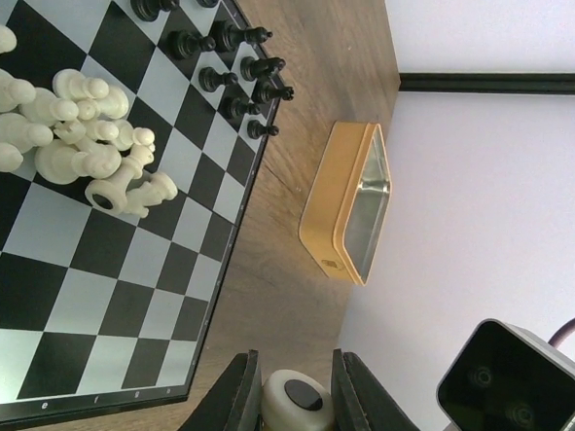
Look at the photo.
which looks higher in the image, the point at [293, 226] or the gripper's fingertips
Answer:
the point at [293, 226]
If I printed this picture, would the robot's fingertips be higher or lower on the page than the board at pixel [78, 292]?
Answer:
lower
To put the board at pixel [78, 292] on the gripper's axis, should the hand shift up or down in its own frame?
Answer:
down
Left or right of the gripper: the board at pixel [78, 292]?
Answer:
left
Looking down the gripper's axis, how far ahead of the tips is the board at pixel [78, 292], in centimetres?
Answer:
9.0 cm
